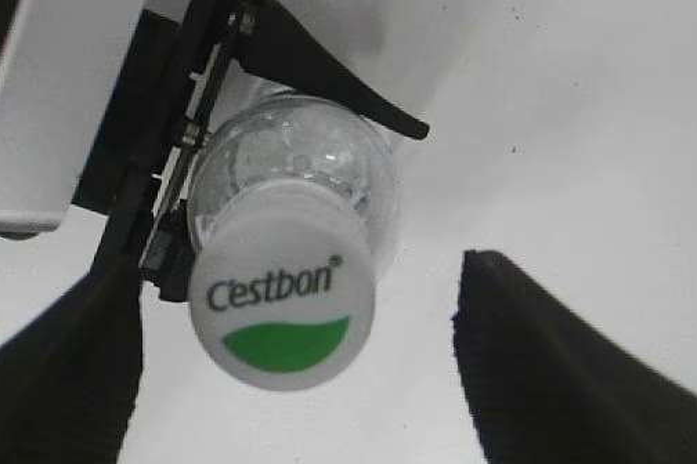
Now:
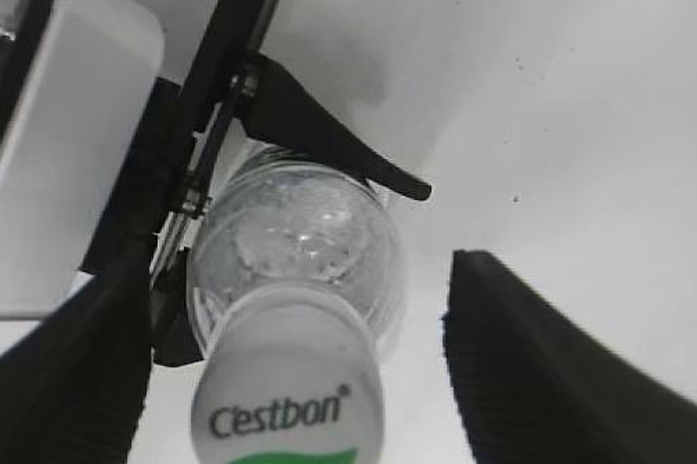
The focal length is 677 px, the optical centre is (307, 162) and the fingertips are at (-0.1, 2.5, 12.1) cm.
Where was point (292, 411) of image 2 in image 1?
[286, 282]
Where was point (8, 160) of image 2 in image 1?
[8, 65]
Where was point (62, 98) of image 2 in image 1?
[60, 4]
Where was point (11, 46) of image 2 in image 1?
out of view
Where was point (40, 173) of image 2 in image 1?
[40, 80]
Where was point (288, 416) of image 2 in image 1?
[282, 287]
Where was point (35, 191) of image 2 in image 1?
[35, 97]
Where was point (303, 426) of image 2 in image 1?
[297, 296]
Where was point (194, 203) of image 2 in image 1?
[193, 137]
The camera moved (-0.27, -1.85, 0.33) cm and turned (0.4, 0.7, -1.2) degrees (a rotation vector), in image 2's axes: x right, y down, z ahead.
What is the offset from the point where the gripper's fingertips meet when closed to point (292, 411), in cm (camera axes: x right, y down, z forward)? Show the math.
Same point in image 1: (286, 282)
Lens distortion: small
Without the rotation = (286, 282) rotated by (-0.4, -0.7, 1.2) degrees = (275, 286)
Shift in y = 286 - 411 = -125 px
Pixels from centre = 286 - 162 = 124 px
Depth = (focal length * move down - pixels from centre * move ahead) / shift = (677 * (-1.85) - 124 * 0.33) / (-125) = (-1252.45 - 40.92) / (-125) = -1293.37 / (-125) = 10.3 cm
Right of the camera = (x - centre x) * depth / focal length = (292 - 307) * 10.3 / 677 = -0.2 cm
Down from the camera = (y - centre y) * depth / focal length = (411 - 162) * 10.3 / 677 = 3.8 cm
Offset = (right, down, depth) - fingertips = (-0.2, 3.8, 10.3) - (-0.1, 2.5, 12.1) = (-0.1, 1.3, -1.8) cm
Between the fingers? yes
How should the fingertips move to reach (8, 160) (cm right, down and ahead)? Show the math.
Same point in image 1: (8, 65)
Lens distortion: small
Without the rotation = (8, 65) rotated by (-0.4, -0.7, 1.2) degrees = (0, 63)
Shift in y = 63 - 160 = -97 px
Pixels from centre = 63 - 162 = -99 px
Depth = (focal length * move down - pixels from centre * move ahead) / shift = (677 * (-1.85) - (-99) * 0.33) / (-97) = (-1252.45 - (-32.67)) / (-97) = -1219.78 / (-97) = 12.6 cm
Right of the camera = (x - centre x) * depth / focal length = (8 - 307) * 12.6 / 677 = -5.6 cm
Down from the camera = (y - centre y) * depth / focal length = (160 - 162) * 12.6 / 677 = 0.0 cm
Offset = (right, down, depth) - fingertips = (-5.6, 0.0, 12.6) - (-0.1, 2.5, 12.1) = (-5.5, -2.5, 0.5) cm
Between the fingers? no
